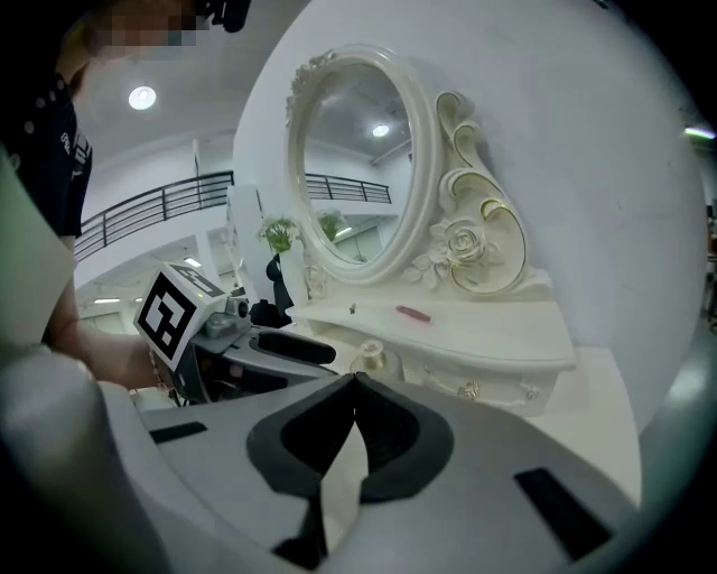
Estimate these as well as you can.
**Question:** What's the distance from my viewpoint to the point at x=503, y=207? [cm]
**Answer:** 16.5cm

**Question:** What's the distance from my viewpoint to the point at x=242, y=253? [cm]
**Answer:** 120.3cm

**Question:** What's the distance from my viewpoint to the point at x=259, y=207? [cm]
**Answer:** 127.5cm

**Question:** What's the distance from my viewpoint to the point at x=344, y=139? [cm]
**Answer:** 343.4cm

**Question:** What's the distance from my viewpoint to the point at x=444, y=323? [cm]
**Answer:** 21.6cm

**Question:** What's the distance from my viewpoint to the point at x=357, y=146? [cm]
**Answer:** 361.4cm

